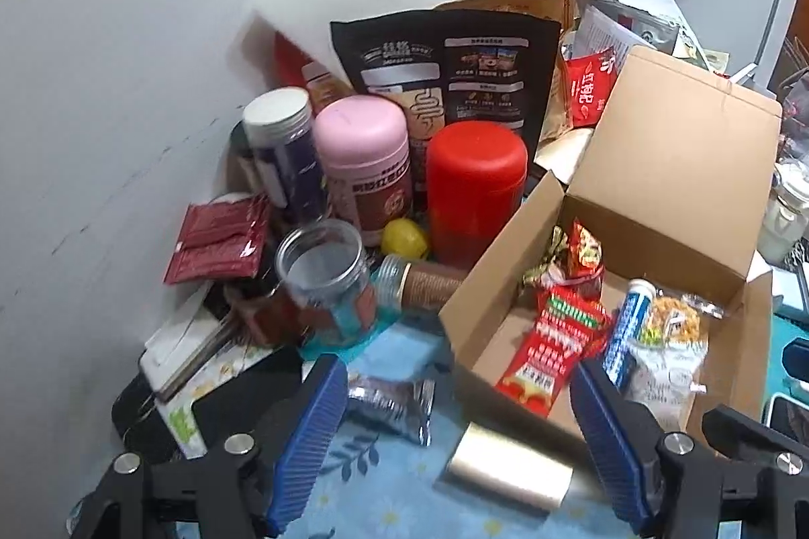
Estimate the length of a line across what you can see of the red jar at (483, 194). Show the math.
Physical size ≈ 9.3 cm
Edges: (427, 194), (521, 194)
Size in the image = 521 - 427 = 94 px
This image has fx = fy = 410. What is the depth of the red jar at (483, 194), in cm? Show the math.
Depth = focal length × physical size / size in the image = 410 × 9.3 / 94 = 40.6 cm
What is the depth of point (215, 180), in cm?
39.3
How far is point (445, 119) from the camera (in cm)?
44.4
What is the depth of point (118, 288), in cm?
32.7
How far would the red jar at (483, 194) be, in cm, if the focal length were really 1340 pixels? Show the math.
Depth = focal length × physical size / size in the image = 1340 × 9.3 / 94 = 132.6 cm
